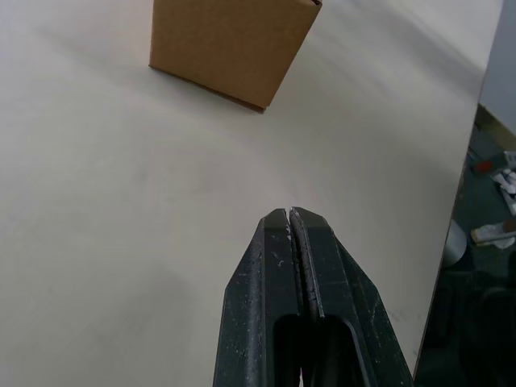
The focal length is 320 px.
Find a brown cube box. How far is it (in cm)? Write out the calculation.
Location: (235, 47)
Endpoints: (151, 54), (295, 54)
Span in the image = 295 - 151 = 144 px
Real span ≈ 7.3 cm
Distance from the camera = focal length · real span / span in the image = 320 · 7.3 / 144 = 16.2 cm
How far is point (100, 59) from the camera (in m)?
0.16
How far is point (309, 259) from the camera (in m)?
0.07
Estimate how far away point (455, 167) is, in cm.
23.9
